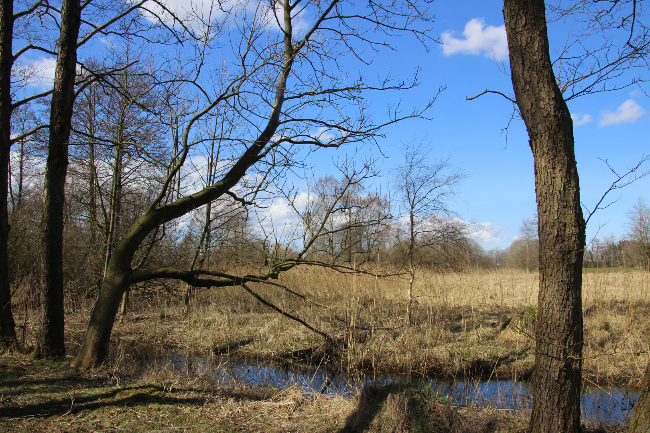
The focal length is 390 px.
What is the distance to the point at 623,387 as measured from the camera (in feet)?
19.1

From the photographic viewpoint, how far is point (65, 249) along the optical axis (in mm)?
9414

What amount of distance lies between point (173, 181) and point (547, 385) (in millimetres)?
4692

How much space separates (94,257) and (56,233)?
16.9 ft

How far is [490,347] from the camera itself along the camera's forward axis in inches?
287

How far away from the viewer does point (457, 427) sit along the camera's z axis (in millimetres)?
3143

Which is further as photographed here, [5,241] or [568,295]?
[5,241]

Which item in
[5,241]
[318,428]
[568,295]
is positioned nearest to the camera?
[568,295]

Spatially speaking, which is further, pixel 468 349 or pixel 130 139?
pixel 468 349

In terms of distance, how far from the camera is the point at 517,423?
10.5ft

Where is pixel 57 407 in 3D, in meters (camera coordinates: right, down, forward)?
(-2.28, 1.64, 3.32)

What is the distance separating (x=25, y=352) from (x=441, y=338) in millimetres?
6330

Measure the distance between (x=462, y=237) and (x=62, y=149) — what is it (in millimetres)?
7445

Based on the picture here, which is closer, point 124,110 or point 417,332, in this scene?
point 417,332

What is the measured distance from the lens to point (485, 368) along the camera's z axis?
6695 mm

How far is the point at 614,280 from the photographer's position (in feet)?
28.6

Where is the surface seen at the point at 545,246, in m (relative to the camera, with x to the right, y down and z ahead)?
(1.53, 0.21, 2.69)

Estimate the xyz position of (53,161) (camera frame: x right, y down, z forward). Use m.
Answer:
(-3.37, -0.68, 4.82)

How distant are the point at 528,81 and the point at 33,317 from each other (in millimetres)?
8202

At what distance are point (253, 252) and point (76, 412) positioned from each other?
13.7 feet

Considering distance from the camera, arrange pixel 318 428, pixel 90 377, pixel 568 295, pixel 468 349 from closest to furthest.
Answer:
1. pixel 568 295
2. pixel 318 428
3. pixel 90 377
4. pixel 468 349

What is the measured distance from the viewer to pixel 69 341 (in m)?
6.82

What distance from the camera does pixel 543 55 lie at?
2742mm
